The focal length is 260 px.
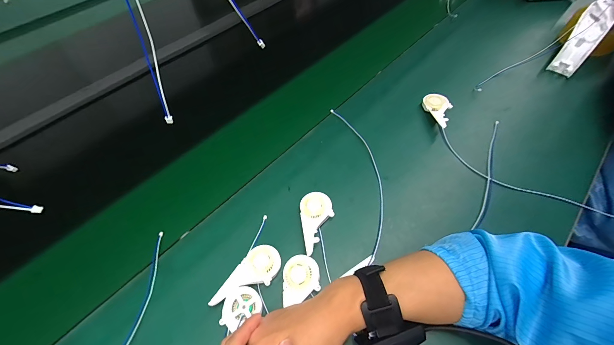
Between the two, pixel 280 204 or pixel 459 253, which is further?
pixel 280 204

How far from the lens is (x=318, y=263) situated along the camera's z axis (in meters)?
0.35

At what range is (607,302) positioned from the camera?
0.660 feet

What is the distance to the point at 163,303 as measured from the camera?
1.082ft

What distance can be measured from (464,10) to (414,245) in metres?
0.67

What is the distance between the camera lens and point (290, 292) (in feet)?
1.05

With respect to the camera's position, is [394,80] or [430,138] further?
[394,80]

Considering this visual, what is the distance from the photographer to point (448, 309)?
0.26 m

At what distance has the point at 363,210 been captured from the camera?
0.39 metres

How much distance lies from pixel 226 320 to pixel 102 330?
156mm

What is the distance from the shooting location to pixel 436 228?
36.9 cm

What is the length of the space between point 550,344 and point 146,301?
41.7cm

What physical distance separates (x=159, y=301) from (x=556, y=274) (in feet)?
1.38

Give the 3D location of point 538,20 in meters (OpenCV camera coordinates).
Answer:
(0.581, -0.381, 0.664)

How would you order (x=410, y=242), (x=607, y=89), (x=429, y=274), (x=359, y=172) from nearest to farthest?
1. (x=429, y=274)
2. (x=410, y=242)
3. (x=359, y=172)
4. (x=607, y=89)

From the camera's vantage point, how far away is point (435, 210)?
382 millimetres

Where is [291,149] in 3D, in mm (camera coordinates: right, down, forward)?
(-26, -38, 443)

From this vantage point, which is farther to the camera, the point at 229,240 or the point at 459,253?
the point at 229,240

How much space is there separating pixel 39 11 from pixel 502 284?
134.7 cm

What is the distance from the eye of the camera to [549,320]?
0.720 feet

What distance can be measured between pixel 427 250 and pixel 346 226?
111mm

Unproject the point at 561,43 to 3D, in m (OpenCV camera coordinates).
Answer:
(0.536, -0.273, 0.558)

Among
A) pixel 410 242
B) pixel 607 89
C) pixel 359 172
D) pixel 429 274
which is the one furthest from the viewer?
pixel 607 89
